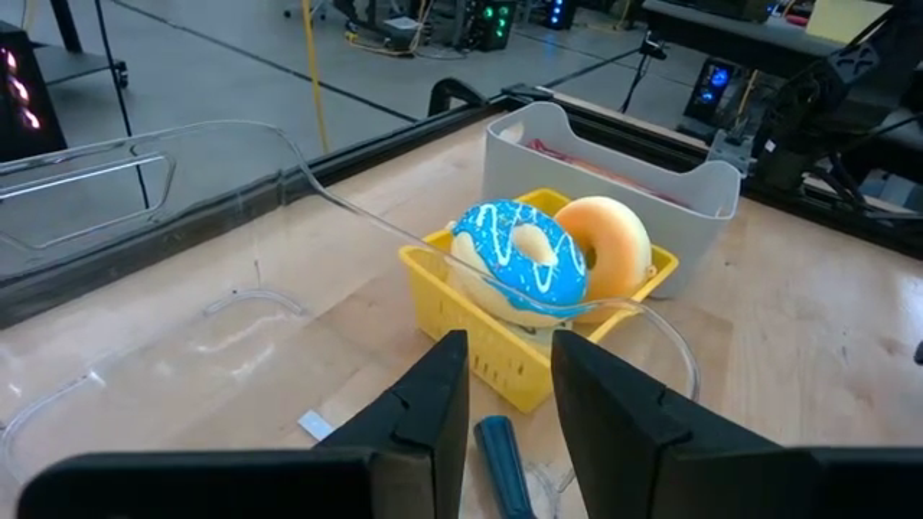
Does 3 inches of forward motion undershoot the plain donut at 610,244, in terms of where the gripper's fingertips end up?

Yes.

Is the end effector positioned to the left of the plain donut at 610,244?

Yes.

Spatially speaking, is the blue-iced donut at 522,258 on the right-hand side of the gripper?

Yes.

